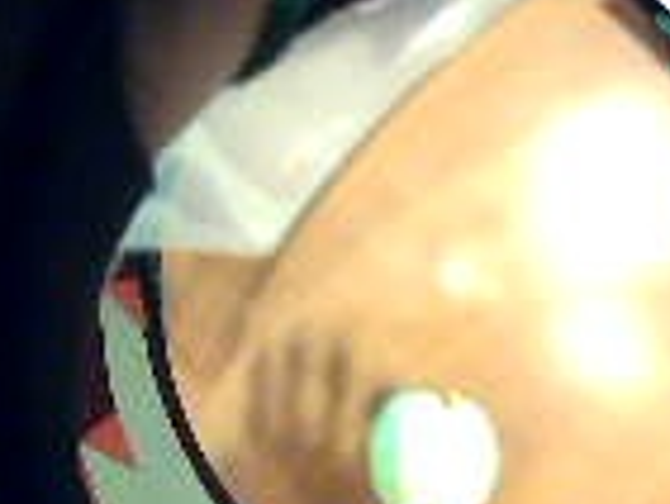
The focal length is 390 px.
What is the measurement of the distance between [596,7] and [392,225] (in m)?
0.258

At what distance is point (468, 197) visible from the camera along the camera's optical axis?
0.267 m

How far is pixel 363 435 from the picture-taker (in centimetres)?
27.2

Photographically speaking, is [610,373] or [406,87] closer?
[610,373]

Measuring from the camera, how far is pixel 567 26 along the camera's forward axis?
265mm

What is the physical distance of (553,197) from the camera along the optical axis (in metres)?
0.246

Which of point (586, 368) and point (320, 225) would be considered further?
point (320, 225)

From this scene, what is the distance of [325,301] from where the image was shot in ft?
0.959

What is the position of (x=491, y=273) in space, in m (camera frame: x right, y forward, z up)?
(0.106, 0.253, -0.014)

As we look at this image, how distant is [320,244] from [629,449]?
0.899 ft

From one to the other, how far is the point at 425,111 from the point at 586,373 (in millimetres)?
229

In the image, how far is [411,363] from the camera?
0.265 m

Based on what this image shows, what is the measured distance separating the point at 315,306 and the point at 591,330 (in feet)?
0.657

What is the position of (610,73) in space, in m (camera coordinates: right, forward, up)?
(0.194, 0.245, 0.156)

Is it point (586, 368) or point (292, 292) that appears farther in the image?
point (292, 292)

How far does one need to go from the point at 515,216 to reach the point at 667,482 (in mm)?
243

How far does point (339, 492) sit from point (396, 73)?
29.7 cm

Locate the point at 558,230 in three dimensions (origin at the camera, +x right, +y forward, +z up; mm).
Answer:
(151, 241, 17)

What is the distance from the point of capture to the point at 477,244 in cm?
25.9

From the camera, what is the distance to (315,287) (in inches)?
11.67

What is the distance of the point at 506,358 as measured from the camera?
24.2 centimetres
